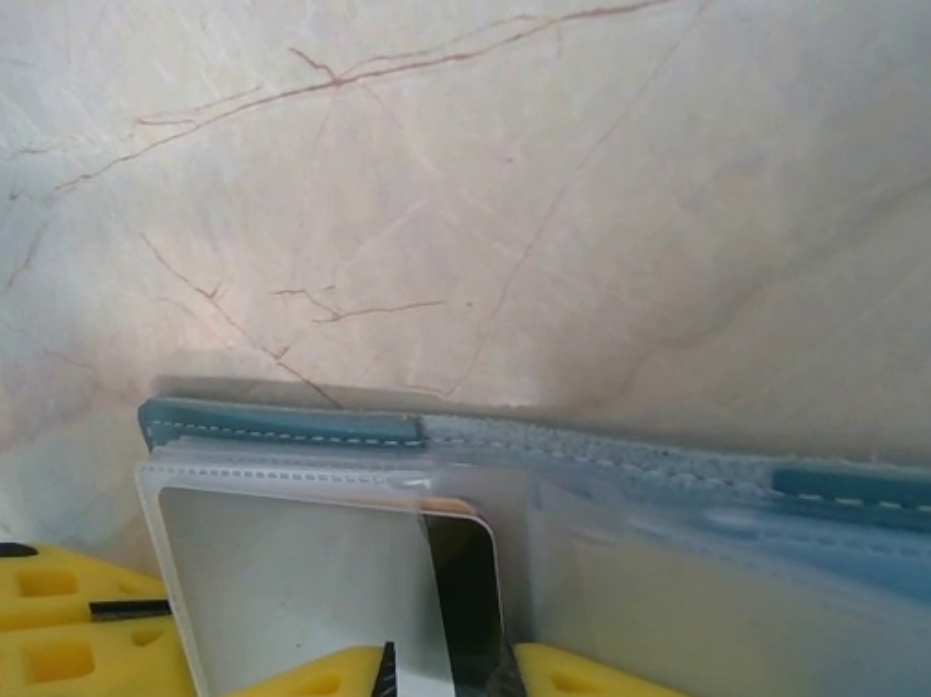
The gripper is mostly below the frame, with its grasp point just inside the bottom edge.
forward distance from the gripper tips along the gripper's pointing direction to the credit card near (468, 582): 0.5 centimetres
